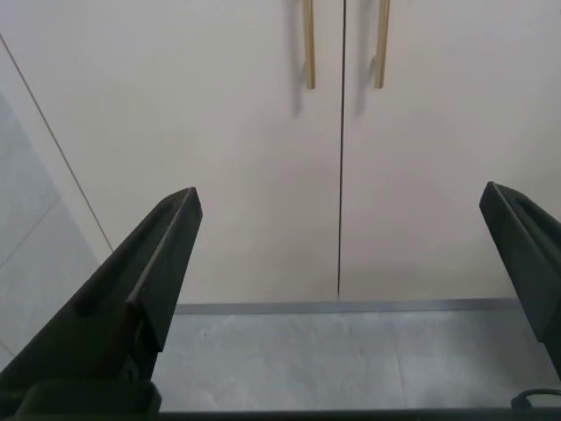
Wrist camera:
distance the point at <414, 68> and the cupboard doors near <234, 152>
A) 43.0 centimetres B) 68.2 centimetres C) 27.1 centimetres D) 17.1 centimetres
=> C)
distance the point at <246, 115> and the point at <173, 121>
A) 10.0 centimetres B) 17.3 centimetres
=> A)
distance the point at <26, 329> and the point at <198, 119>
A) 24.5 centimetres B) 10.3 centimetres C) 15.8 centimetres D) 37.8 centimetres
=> D)
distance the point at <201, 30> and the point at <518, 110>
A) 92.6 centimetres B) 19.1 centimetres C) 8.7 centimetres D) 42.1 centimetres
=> D)
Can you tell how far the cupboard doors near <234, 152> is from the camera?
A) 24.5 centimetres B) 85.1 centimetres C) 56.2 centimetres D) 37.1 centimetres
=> C)
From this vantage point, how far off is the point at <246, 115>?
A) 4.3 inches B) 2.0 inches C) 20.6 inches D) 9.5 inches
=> C)
